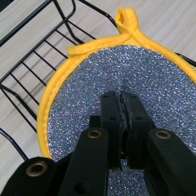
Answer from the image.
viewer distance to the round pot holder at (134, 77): 4.6 inches
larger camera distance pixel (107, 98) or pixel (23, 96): pixel (23, 96)
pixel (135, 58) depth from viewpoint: 4.6 inches
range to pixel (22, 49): 10.0 inches
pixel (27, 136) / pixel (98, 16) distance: 7.1 inches
